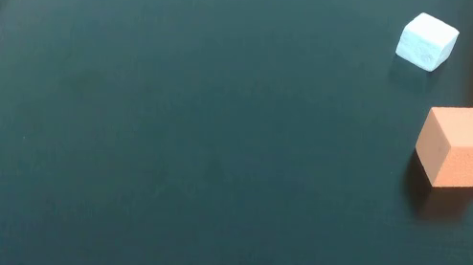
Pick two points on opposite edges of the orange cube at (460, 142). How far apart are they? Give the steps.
True size ≈ 5.0 cm
Edge pixels: (460, 108), (460, 187)
Size in the image = 187 - 108 = 79 px
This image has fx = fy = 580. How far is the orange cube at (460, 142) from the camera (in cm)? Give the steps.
Depth = focal length * true size / size in the image = 580 * 5.0 / 79 = 36.7 cm
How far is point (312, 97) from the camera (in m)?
0.420
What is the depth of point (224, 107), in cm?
39.5
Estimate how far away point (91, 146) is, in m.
0.348
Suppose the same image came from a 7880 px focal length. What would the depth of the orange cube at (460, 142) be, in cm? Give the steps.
Depth = focal length * true size / size in the image = 7880 * 5.0 / 79 = 498.7 cm
